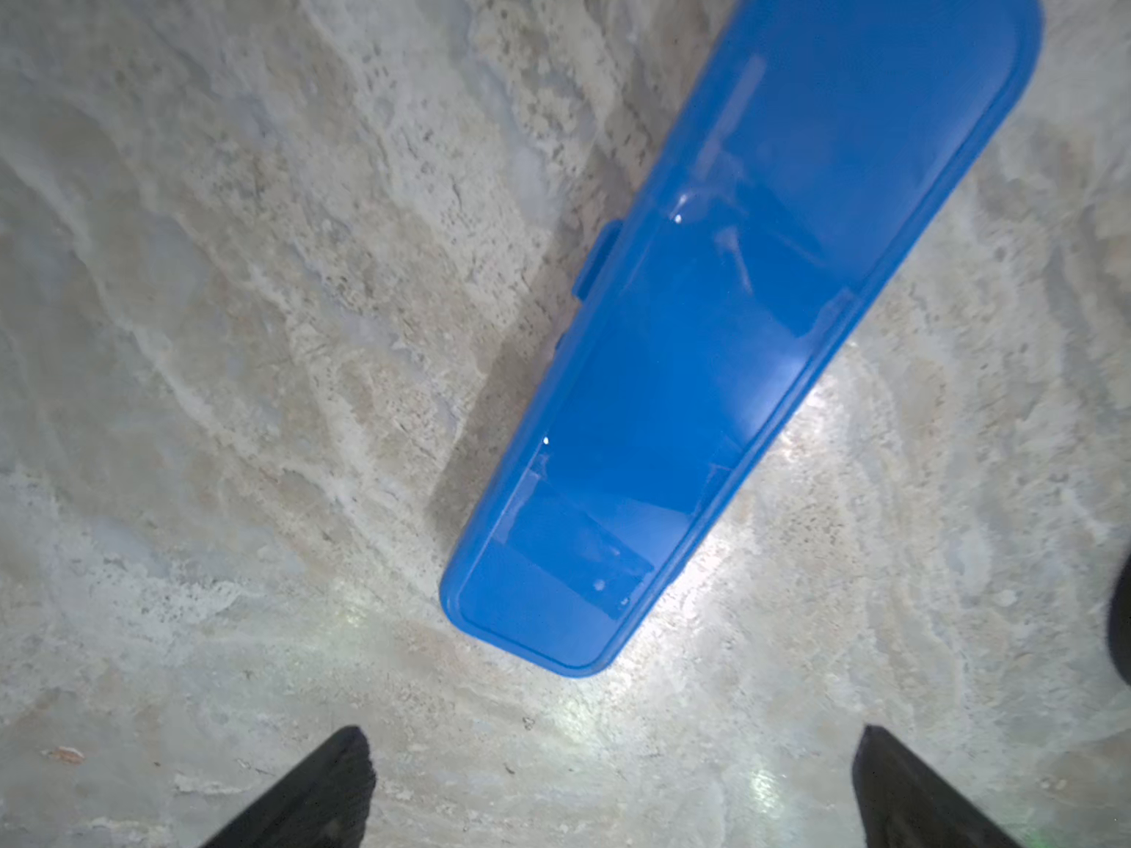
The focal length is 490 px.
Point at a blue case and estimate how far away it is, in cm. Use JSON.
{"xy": [848, 105], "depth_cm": 9.2}
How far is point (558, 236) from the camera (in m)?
0.111
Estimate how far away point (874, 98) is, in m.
0.092
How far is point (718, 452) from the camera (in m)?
0.117
